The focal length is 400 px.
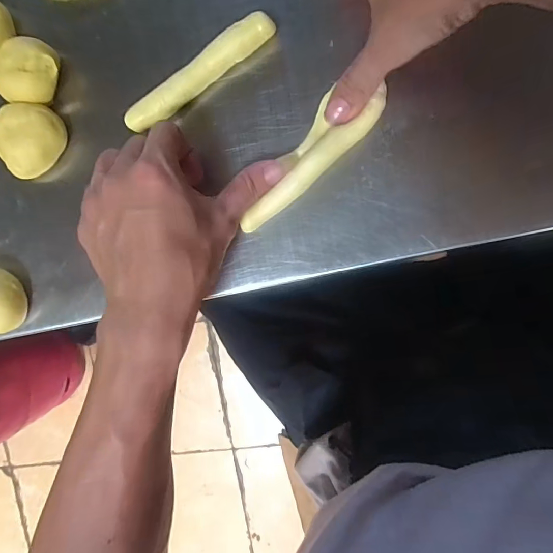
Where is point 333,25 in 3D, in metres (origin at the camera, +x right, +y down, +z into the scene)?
(0.035, -0.155, 0.244)

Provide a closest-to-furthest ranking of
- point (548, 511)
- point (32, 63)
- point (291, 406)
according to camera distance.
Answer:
1. point (548, 511)
2. point (32, 63)
3. point (291, 406)

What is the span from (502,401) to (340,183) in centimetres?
26.3

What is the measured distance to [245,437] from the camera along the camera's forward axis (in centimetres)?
124.9

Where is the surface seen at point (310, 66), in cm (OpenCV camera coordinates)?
(2.1, -13.3, 25.1)

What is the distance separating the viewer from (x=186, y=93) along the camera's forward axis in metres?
0.25

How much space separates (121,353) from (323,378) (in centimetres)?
29.8

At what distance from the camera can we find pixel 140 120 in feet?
0.84

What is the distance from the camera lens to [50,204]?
11.70 inches

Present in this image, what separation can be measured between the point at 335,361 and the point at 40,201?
13.05 inches

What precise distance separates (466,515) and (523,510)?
3.1 cm

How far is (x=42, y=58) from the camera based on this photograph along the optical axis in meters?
0.26

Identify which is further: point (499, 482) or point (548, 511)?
point (499, 482)

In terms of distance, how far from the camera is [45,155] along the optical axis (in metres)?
0.27

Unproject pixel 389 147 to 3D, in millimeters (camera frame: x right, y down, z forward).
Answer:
(70, -81, 251)

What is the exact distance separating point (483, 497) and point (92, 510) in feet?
0.75

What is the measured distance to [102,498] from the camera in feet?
0.69

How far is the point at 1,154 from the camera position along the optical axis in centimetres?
27.4

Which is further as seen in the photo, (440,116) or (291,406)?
(291,406)

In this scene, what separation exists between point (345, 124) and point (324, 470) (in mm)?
353

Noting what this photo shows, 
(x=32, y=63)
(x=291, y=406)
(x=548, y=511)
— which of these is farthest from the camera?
(x=291, y=406)

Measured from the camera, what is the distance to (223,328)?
1.905 feet

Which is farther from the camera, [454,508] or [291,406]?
[291,406]
